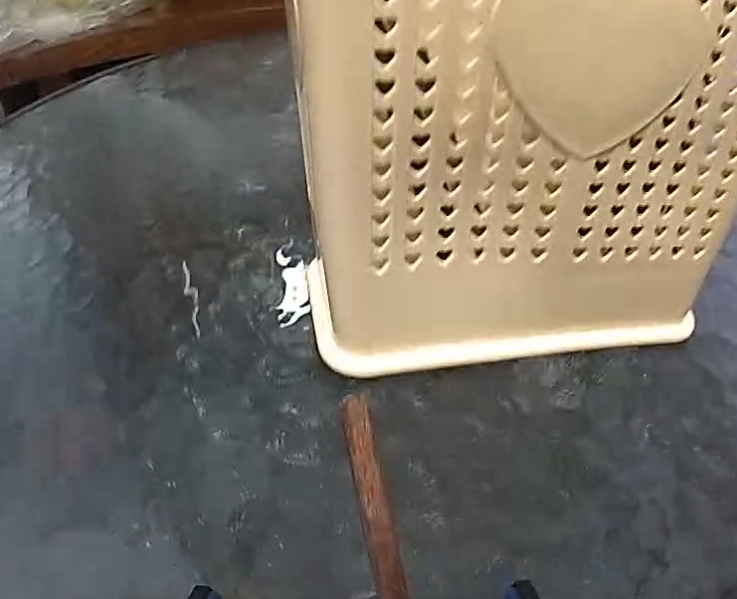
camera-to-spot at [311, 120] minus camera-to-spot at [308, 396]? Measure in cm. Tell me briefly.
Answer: -4.1 cm.
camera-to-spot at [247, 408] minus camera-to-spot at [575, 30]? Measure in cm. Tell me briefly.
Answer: 5.2 cm.
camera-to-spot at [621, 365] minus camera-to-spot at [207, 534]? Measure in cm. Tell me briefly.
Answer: 4.8 cm.
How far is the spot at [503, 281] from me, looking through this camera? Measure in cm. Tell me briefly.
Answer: Approximately 17.2 cm.
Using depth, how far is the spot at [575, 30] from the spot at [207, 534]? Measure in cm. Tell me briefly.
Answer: I'd say 14.9 cm.
